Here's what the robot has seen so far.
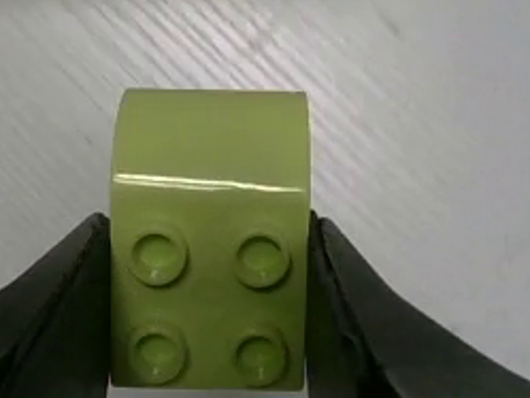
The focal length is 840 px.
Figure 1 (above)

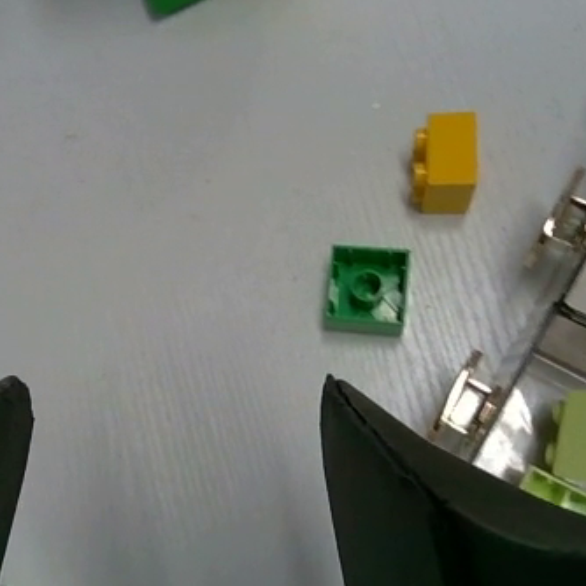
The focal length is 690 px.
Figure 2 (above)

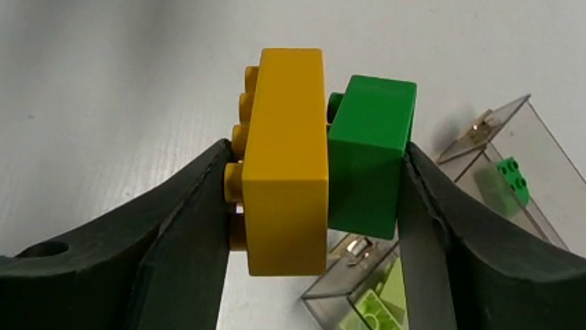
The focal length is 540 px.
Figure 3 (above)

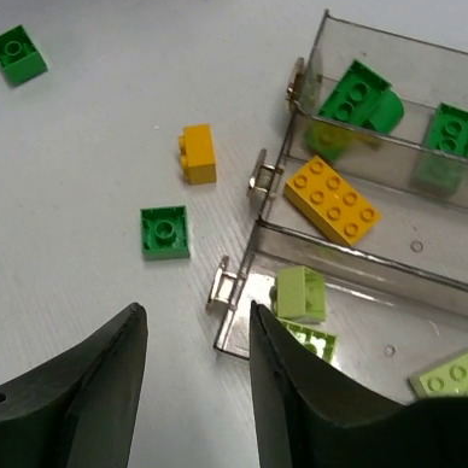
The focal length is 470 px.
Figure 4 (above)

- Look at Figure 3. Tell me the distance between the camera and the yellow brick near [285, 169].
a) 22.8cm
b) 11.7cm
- b)
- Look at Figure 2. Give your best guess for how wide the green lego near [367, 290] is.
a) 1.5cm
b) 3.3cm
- b)
